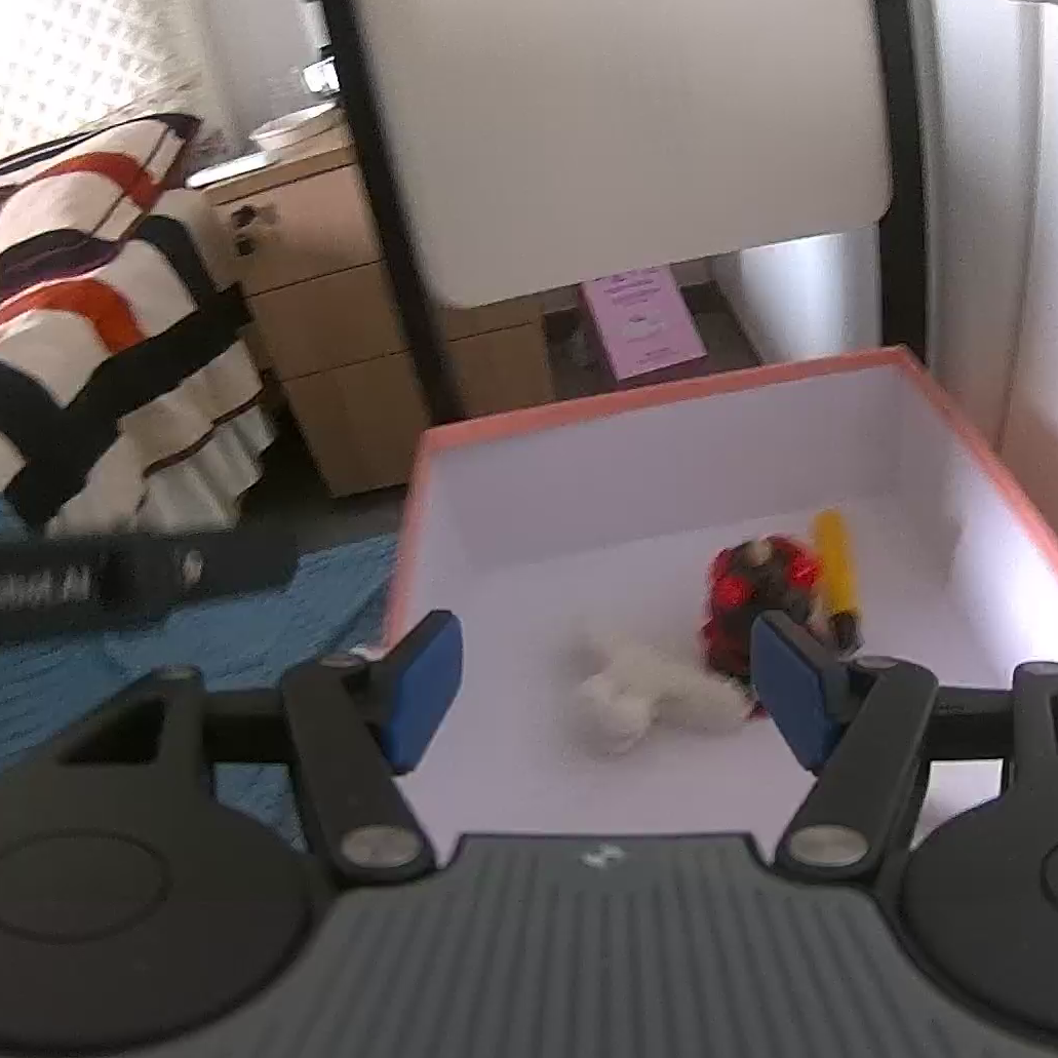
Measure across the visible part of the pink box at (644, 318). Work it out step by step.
Real span ≈ 16.2 cm
Edge pixels: (599, 336), (684, 304)
Span in pixels = √((684 − 599)² + (336 − 304)²) = 91 px
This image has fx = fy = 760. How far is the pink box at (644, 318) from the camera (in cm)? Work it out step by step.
Depth = focal length × real span / span in pixels = 760 × 16.2 / 91 = 135.3 cm
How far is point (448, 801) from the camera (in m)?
0.375
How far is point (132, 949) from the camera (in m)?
0.038
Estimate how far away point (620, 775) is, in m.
0.376
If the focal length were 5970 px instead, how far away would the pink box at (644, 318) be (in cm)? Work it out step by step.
Depth = focal length × real span / span in pixels = 5970 × 16.2 / 91 = 1062.8 cm
